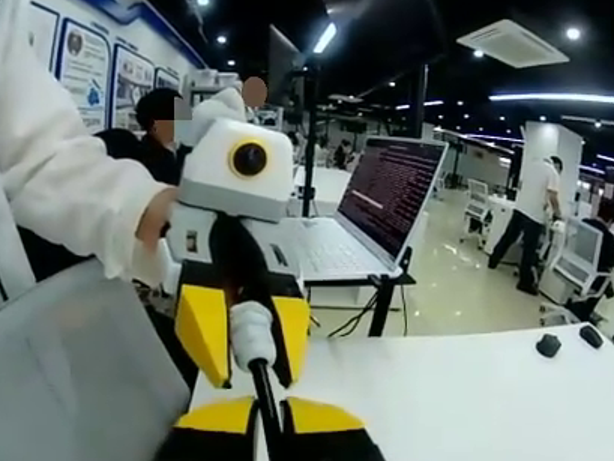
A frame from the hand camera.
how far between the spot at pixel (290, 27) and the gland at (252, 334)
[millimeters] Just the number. 4491
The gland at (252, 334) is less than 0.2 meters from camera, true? yes
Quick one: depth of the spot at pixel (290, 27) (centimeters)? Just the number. 364.6
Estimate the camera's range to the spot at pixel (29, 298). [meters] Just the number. 0.201
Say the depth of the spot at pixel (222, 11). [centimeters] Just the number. 318.5
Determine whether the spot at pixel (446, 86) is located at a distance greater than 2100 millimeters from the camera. yes
